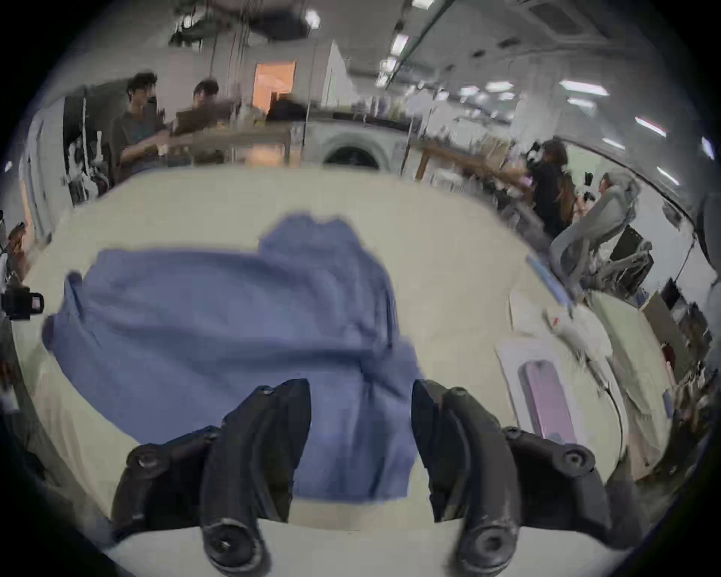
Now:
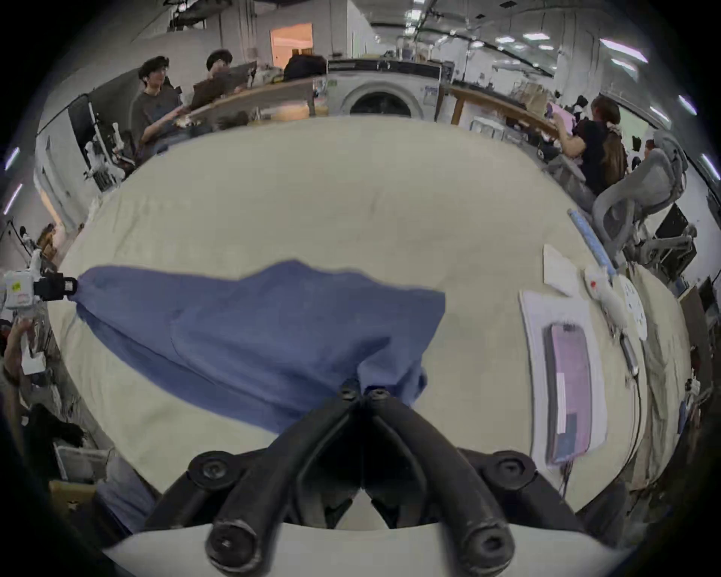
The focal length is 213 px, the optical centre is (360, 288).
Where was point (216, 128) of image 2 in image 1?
[192, 162]
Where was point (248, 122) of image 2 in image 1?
[224, 161]
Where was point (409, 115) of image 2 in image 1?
[377, 168]
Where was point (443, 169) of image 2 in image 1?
[414, 226]
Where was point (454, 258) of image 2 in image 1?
[433, 314]
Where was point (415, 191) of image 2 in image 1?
[391, 249]
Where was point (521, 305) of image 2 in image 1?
[496, 351]
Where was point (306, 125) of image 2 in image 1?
[280, 173]
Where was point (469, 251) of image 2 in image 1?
[446, 307]
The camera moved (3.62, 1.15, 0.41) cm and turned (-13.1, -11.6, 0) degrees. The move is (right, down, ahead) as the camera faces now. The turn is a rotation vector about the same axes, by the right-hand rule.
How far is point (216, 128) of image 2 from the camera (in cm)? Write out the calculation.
In image 1: (192, 162)
Lens distortion: too large to triangulate
Depth by eye: about 101.3 cm
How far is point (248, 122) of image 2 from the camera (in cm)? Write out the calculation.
In image 1: (224, 161)
Lens distortion: too large to triangulate
Depth by eye: about 120.6 cm
